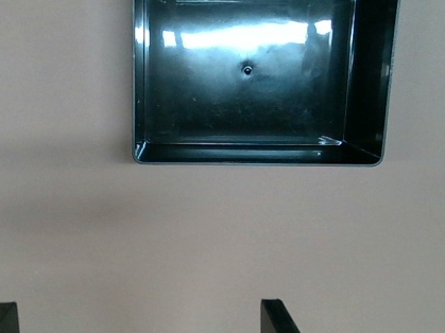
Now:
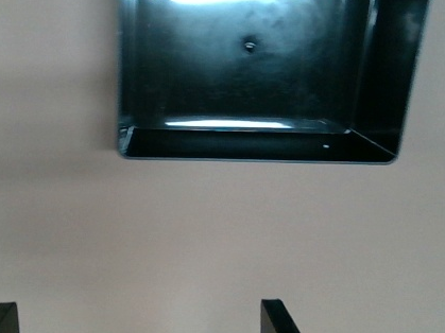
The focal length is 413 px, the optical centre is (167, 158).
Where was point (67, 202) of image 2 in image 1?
[88, 211]
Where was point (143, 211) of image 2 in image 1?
[157, 219]
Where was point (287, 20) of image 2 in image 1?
[279, 47]
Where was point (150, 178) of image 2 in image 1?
[163, 189]
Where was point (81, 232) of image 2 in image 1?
[100, 240]
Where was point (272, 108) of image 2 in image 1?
[270, 123]
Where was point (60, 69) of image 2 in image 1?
[84, 92]
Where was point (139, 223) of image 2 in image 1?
[153, 231]
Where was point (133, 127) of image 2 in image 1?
[147, 142]
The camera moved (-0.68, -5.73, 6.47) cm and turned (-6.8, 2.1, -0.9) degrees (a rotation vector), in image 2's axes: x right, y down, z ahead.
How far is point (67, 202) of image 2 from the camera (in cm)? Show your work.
Match in image 1: (88, 211)
Lens distortion: small
Corrected for the turn = (88, 211) rotated by (6.8, -2.1, 0.9) degrees = (72, 161)
Shift in y = 161 - 202 = -41 px
Pixels from centre = 161 - 158 = 3 px
Depth = (focal length · move down - pixels from centre · move ahead) / shift = (413 · (-5.73) - 3 · 6.47) / (-41) = (-2366.49 - 19.41) / (-41) = -2385.9 / (-41) = 58.2 cm
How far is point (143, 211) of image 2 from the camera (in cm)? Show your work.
Match in image 1: (157, 219)
Lens distortion: small
Corrected for the turn = (157, 219) rotated by (6.8, -2.1, 0.9) degrees = (141, 169)
Shift in y = 169 - 211 = -42 px
Pixels from centre = 169 - 158 = 11 px
Depth = (focal length · move down - pixels from centre · move ahead) / shift = (413 · (-5.73) - 11 · 6.47) / (-42) = (-2366.49 - 71.17) / (-42) = -2437.66 / (-42) = 58.0 cm
